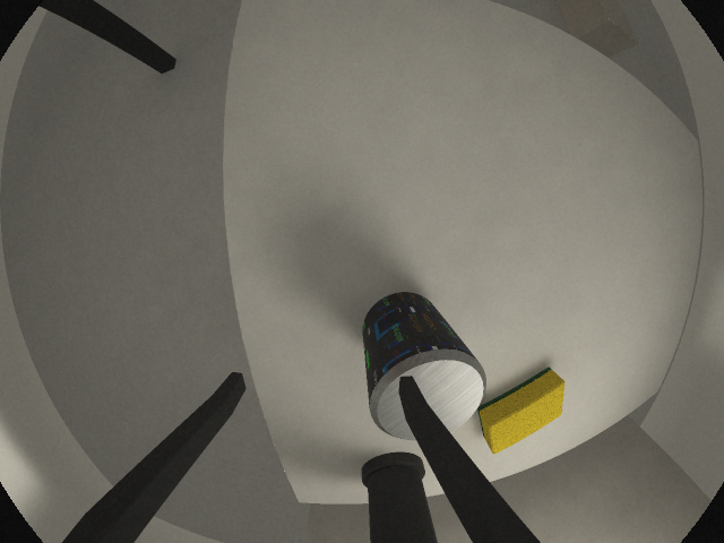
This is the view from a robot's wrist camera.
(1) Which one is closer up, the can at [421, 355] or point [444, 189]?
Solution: The can at [421, 355]
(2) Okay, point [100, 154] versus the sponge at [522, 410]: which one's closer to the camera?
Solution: The sponge at [522, 410]
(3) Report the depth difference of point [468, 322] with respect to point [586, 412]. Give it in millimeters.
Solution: -64 millimetres
